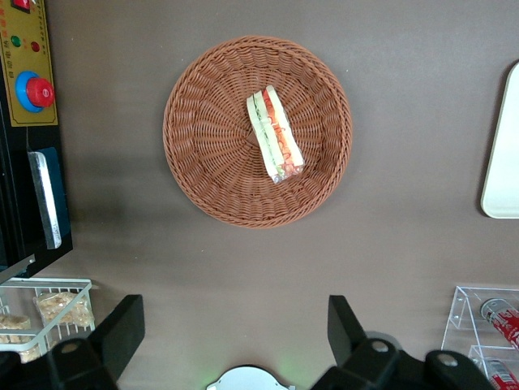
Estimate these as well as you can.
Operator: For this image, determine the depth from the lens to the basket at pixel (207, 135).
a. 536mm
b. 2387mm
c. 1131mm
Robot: a
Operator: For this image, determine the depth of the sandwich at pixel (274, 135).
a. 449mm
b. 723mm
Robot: a
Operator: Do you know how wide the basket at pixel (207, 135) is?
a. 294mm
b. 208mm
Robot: a
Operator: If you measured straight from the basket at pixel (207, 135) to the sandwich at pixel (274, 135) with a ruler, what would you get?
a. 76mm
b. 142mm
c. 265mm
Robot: b
